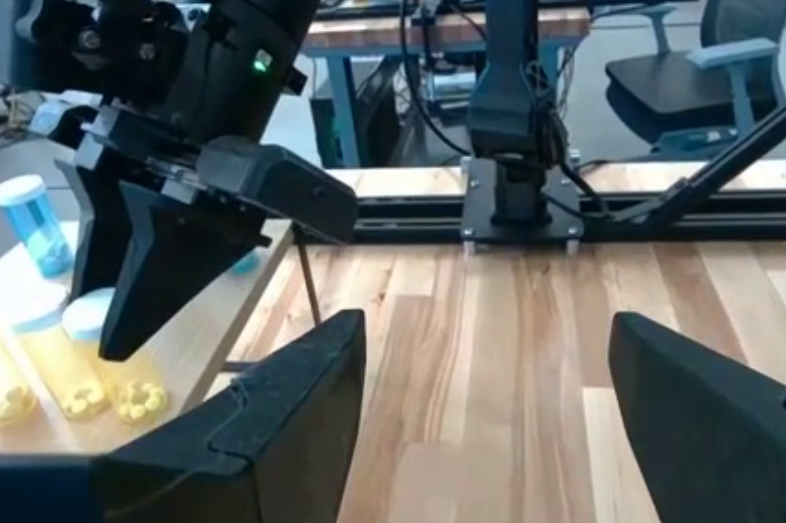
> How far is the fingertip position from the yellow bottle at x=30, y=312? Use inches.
9.2
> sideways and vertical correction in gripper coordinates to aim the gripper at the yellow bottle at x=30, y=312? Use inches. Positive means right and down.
[-7.3, 2.3]
